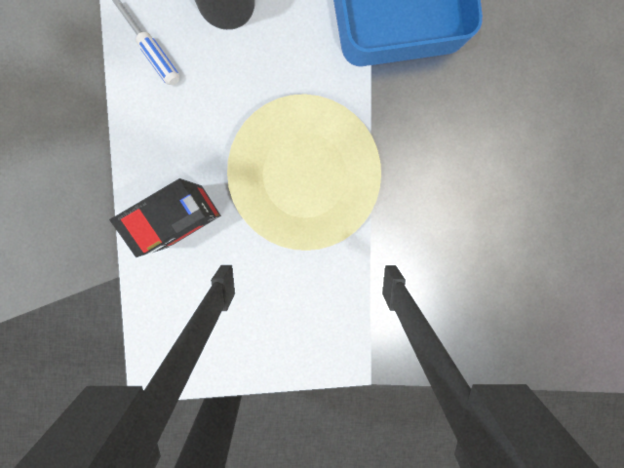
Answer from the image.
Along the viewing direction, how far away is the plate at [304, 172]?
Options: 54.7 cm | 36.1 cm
36.1 cm
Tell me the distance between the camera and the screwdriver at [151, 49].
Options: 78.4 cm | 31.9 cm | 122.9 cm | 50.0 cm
31.9 cm
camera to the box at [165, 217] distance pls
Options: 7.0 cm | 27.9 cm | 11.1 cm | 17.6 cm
27.9 cm
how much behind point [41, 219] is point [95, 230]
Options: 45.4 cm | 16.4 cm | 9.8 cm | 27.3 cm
16.4 cm
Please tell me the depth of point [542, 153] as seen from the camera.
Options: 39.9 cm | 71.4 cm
39.9 cm
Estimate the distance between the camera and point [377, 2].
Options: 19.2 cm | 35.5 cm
35.5 cm
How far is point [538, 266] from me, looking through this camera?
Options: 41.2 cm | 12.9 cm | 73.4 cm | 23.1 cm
41.2 cm
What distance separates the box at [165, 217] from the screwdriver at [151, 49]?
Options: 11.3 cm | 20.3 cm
20.3 cm
